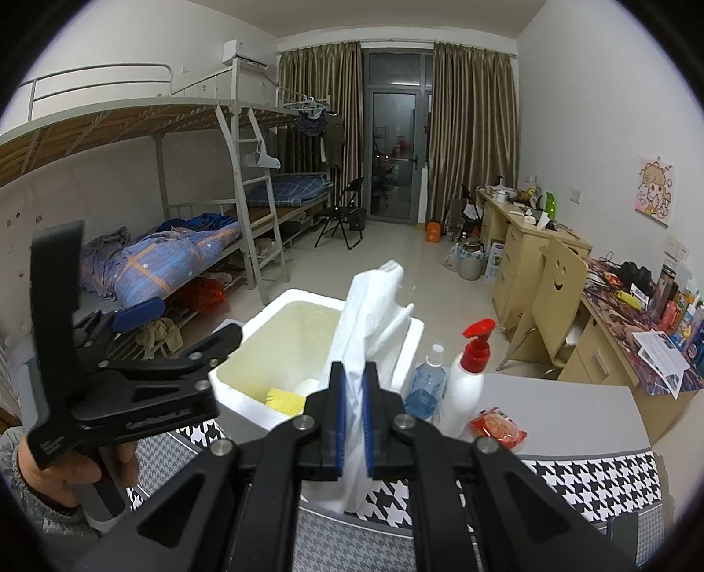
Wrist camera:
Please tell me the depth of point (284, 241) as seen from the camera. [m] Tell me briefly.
2.81 m or so.
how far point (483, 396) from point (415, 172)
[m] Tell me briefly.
~3.59 m
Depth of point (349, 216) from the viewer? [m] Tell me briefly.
Roughly 3.16 m.
